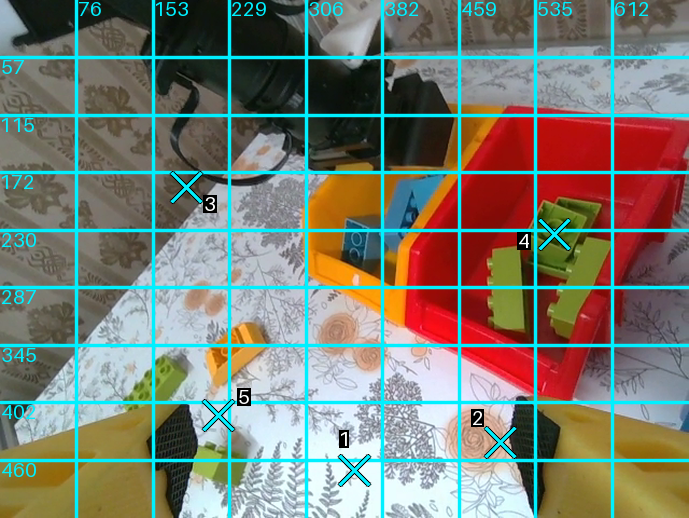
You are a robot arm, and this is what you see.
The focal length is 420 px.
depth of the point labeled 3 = 67.5 centimetres
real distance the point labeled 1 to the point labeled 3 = 52.9 centimetres
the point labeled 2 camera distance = 27.0 centimetres
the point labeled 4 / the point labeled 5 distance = 32.9 centimetres
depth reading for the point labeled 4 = 30.0 centimetres
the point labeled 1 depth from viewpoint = 30.4 centimetres
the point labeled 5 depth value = 39.1 centimetres
